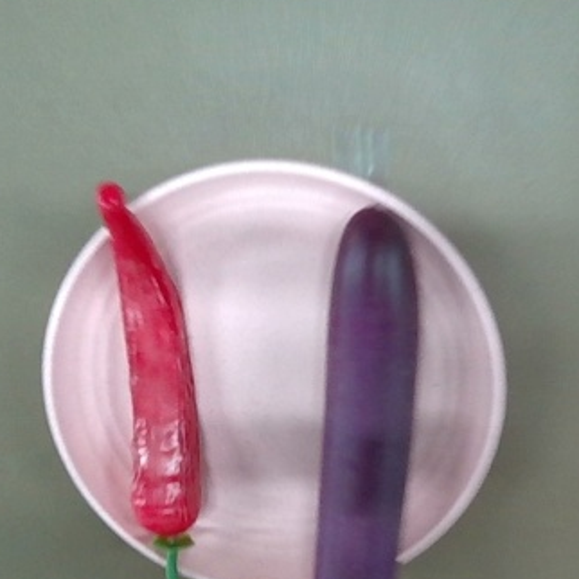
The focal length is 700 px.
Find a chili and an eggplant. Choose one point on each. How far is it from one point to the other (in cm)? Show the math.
Chili: pixel (159, 394), depth ≈ 31.2 cm
Eggplant: pixel (364, 436), depth ≈ 29.2 cm
Offset in the image plane ≈ 9.3 cm
Depth offset = 31.2 - 29.2 = 2.0 cm
Straight-line distance = √(offset in the image plane² + depth offset²) = √(9.3² + 2.0²) = 9.5 cm
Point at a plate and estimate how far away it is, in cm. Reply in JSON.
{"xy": [258, 302], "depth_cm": 32.3}
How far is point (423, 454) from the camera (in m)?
0.333
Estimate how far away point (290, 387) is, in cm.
33.4
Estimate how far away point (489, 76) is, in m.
0.300
